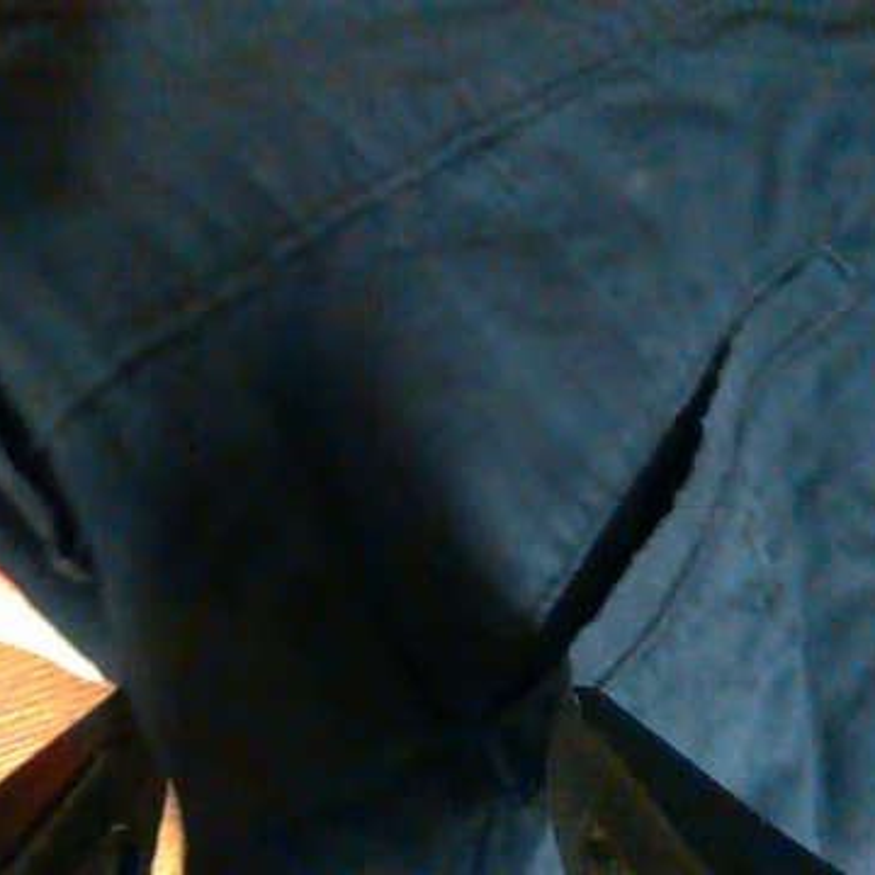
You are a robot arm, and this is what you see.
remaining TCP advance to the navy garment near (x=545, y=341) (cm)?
12.0 cm

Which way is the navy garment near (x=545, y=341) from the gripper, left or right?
right

